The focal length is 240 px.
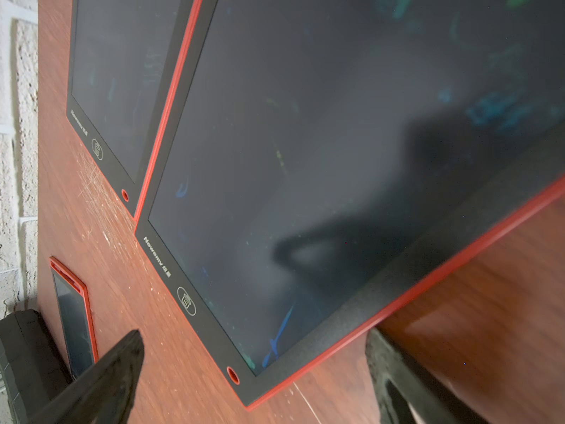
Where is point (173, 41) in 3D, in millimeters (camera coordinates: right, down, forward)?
(-57, -82, 117)

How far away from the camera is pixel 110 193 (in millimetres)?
193

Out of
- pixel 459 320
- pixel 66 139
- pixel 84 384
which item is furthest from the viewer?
pixel 66 139

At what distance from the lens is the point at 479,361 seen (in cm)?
8.2

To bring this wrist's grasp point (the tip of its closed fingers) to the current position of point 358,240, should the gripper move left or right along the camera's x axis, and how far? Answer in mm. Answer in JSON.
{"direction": "right", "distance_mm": 36}

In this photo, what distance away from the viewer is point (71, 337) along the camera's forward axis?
34.6 centimetres

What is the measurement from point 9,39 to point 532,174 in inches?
15.98

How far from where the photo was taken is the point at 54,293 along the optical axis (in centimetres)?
36.3

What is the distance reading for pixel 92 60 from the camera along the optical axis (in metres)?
0.164

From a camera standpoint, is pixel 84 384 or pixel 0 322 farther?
pixel 0 322

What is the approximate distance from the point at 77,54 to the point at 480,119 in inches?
10.30

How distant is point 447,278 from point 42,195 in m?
0.464

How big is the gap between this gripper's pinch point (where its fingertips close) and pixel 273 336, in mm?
26

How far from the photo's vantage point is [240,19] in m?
0.095

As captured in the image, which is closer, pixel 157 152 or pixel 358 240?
pixel 358 240

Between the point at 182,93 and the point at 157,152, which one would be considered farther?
the point at 157,152

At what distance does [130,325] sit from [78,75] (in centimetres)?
21.7

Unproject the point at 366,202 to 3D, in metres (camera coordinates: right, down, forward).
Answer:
(0.028, -0.003, 0.085)

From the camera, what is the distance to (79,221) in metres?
0.248

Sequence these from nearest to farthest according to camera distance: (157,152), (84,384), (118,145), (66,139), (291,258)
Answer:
(84,384), (291,258), (157,152), (118,145), (66,139)

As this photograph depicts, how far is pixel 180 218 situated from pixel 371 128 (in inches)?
4.51

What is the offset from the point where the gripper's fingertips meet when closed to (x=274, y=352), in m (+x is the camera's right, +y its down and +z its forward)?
(0.005, 0.016, 0.025)

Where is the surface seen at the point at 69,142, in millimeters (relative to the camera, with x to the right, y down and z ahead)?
(-222, -67, 225)

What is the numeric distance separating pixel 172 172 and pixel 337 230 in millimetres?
102

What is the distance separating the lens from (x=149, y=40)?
0.126m

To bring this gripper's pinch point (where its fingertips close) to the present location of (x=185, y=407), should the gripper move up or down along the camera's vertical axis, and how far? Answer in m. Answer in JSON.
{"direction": "down", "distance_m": 0.103}

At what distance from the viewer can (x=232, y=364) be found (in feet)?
0.462
